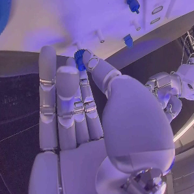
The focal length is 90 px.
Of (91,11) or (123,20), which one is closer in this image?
(91,11)

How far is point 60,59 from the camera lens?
0.17 m

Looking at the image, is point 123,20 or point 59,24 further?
point 123,20

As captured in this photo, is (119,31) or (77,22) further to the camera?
(119,31)

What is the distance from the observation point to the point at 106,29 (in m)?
0.13

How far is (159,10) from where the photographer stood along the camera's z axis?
4.07 inches

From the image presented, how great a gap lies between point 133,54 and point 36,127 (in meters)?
0.71

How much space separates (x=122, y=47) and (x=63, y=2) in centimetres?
21.7

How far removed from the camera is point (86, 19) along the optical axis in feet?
0.32

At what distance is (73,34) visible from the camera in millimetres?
116

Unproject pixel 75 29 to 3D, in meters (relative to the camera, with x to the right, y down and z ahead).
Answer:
(-0.033, -0.076, 0.109)

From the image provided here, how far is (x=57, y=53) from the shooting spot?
141 mm

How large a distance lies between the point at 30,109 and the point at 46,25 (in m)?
0.61

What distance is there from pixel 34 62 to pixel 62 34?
73 mm

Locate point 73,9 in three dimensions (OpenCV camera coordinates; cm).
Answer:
(-2.8, -7.8, 7.7)

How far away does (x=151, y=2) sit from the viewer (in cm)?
8.4

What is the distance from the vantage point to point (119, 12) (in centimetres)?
10.3
